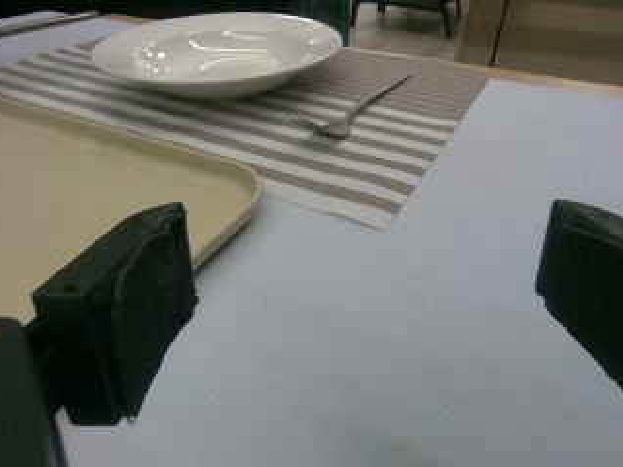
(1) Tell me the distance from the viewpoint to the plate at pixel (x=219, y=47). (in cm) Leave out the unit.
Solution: 44.0
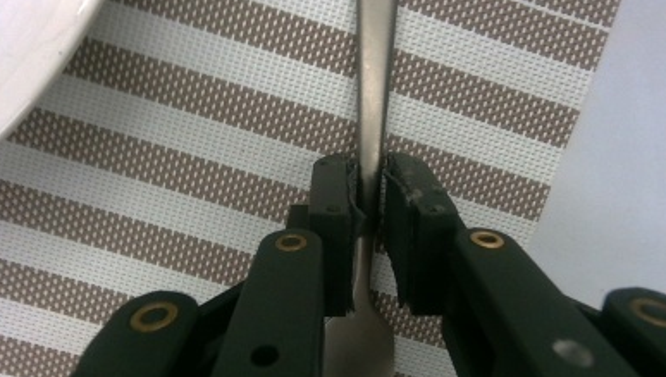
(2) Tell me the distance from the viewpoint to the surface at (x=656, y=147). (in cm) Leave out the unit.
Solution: 10.9
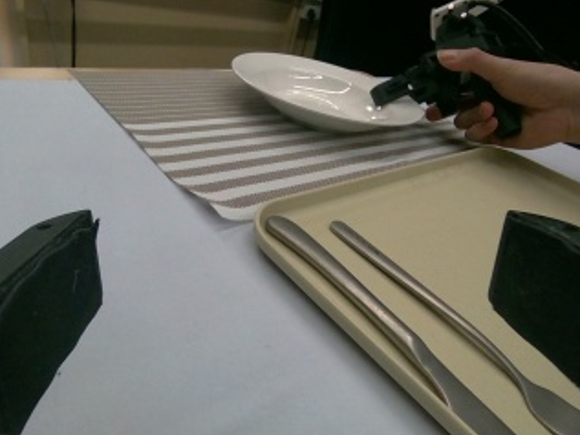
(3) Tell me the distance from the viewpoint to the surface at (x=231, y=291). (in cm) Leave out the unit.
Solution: 19.7
